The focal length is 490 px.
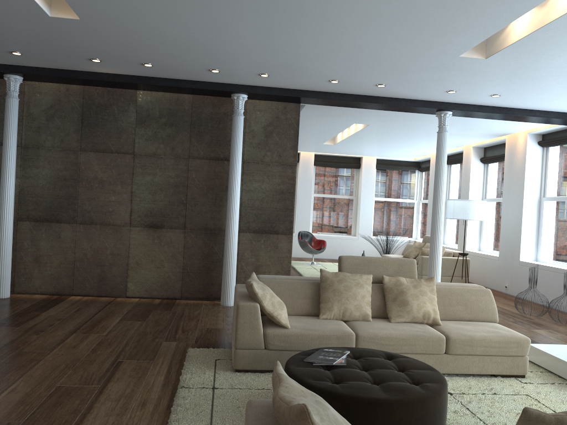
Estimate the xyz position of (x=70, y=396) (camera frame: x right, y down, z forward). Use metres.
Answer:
(-1.46, 1.26, 3.37)

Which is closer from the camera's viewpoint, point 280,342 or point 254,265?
point 280,342

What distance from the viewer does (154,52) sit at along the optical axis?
536 cm

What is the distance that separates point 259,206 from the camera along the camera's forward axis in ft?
23.1

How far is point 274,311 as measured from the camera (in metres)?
4.05

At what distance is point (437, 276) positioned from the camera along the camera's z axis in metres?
7.03

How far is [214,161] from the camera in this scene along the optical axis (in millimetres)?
6957

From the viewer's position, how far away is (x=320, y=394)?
111 inches

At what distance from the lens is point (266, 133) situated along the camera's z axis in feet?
23.1

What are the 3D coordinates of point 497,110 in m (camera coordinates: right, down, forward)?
(3.04, -1.44, 6.98)

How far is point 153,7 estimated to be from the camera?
4.12m

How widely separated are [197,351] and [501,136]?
789cm

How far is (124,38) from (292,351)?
3471 millimetres

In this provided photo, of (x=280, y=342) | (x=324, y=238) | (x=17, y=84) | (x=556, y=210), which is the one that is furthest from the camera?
(x=324, y=238)

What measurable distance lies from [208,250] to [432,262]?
126 inches

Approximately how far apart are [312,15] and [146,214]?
3880 millimetres

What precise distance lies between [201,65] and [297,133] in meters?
1.85

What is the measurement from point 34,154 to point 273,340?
4.63 metres

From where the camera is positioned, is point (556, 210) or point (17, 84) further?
point (556, 210)

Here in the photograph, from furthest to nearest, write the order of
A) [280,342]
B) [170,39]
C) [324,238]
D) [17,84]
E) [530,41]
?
[324,238] → [17,84] → [170,39] → [530,41] → [280,342]

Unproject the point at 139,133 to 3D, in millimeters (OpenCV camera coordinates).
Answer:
(-2000, -1106, 6835)

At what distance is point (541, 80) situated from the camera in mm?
5579

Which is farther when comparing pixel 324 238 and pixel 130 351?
pixel 324 238
